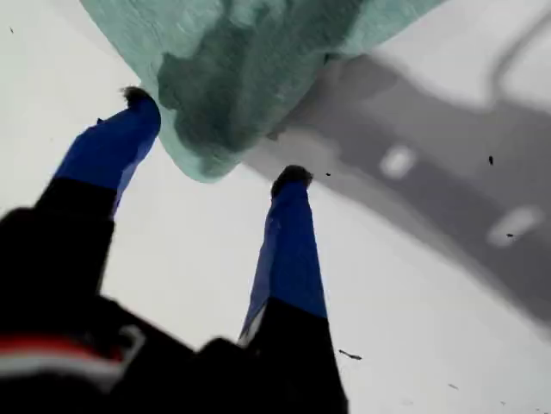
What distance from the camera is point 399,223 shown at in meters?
0.130

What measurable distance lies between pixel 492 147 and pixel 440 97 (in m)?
0.018

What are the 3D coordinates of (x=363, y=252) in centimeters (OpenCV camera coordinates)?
(3.1, 1.5, 14.3)

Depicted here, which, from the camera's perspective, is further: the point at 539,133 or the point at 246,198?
the point at 246,198

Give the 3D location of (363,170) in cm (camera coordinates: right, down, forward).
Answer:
(2.7, -1.1, 12.7)

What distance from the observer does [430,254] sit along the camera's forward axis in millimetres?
130

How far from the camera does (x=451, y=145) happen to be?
111mm

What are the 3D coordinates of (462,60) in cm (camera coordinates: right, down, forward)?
(4.4, -3.4, 10.0)

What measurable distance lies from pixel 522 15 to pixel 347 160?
0.056 m

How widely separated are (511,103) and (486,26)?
18mm

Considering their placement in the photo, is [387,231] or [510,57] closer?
[510,57]

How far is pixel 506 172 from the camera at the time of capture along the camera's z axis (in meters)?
0.108

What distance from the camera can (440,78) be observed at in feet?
0.341

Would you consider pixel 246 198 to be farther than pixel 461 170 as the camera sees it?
Yes

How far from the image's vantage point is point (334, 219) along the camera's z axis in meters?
0.142

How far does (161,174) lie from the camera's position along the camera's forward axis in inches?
6.73

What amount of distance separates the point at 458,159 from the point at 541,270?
4.0cm

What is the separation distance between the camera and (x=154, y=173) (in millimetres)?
173

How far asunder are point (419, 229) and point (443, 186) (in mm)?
16

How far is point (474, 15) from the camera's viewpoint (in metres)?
0.093

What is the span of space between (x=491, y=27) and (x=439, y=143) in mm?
30
